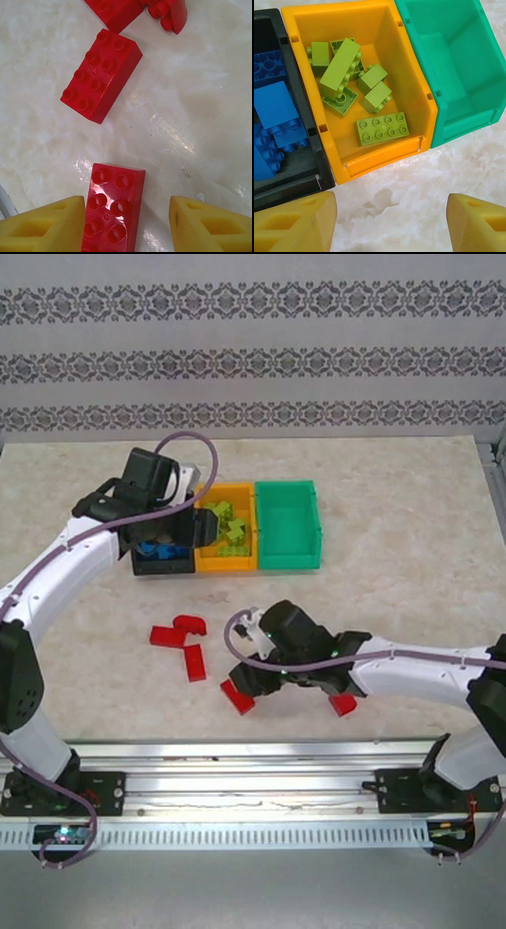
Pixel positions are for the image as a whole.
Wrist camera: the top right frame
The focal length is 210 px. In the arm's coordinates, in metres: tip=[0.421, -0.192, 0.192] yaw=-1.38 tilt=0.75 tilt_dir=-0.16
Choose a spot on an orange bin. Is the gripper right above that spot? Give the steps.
Orange bin: at (383, 152)
Where the gripper would land: (347, 187)
Error right in the image ~ 0.032 m
Error up in the image ~ 0.039 m
Image right, in the arm's axes = (cos(yaw), sin(yaw)) = (cos(-1.38), sin(-1.38)) = (0.190, -0.982)
Image up, in the arm's axes = (-sin(yaw), cos(yaw)) = (0.982, 0.190)
Move = error right * image right + error up * image up = 0.032 * (0.190, -0.982) + 0.039 * (0.982, 0.190) = (0.044, -0.024) m
Goal = tip + move = (0.421, -0.192) + (0.044, -0.024) = (0.465, -0.216) m
Distance to move = sqrt(0.044**2 + (-0.024)**2) = 0.050 m
Lined up (within 0.02 m)? 0.050 >= 0.02, so no
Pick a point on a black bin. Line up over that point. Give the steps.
Black bin: at (305, 181)
Where the gripper would land: (347, 187)
Error right in the image ~ -0.047 m
Error up in the image ~ 0.007 m
Image right, in the arm's axes = (cos(yaw), sin(yaw)) = (cos(-1.38), sin(-1.38)) = (0.190, -0.982)
Image up, in the arm's axes = (-sin(yaw), cos(yaw)) = (0.982, 0.190)
Move = error right * image right + error up * image up = -0.047 * (0.190, -0.982) + 0.007 * (0.982, 0.190) = (-0.002, 0.047) m
Goal = tip + move = (0.421, -0.192) + (-0.002, 0.047) = (0.419, -0.145) m
Distance to move = sqrt((-0.002)**2 + 0.047**2) = 0.047 m
Lined up already (within 0.02 m)? 0.047 >= 0.02, so no
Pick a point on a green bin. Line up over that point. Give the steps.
Green bin: at (472, 118)
Where the gripper would land: (347, 187)
Error right in the image ~ 0.153 m
Error up in the image ~ 0.090 m
Image right, in the arm's axes = (cos(yaw), sin(yaw)) = (cos(-1.38), sin(-1.38)) = (0.190, -0.982)
Image up, in the arm's axes = (-sin(yaw), cos(yaw)) = (0.982, 0.190)
Move = error right * image right + error up * image up = 0.153 * (0.190, -0.982) + 0.090 * (0.982, 0.190) = (0.117, -0.133) m
Goal = tip + move = (0.421, -0.192) + (0.117, -0.133) = (0.538, -0.325) m
Distance to move = sqrt(0.117**2 + (-0.133)**2) = 0.177 m
Lined up already (within 0.02 m)? 0.177 >= 0.02, so no
